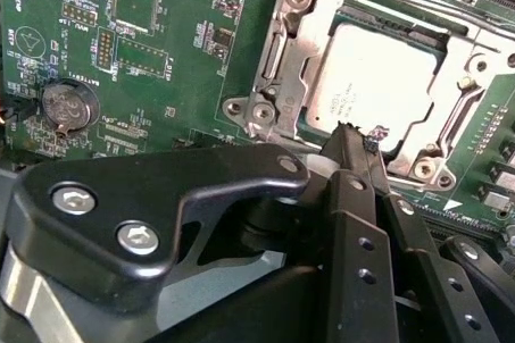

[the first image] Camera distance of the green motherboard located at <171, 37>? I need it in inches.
6.7in

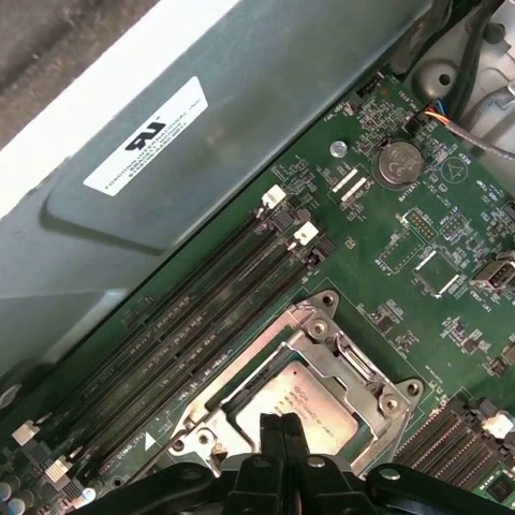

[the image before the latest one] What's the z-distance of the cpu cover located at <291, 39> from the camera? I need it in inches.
6.4in

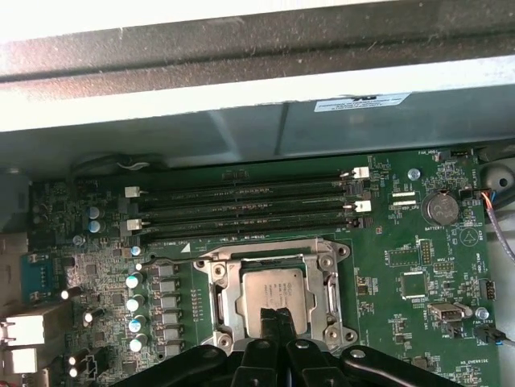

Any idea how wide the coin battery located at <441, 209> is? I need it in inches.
0.9in

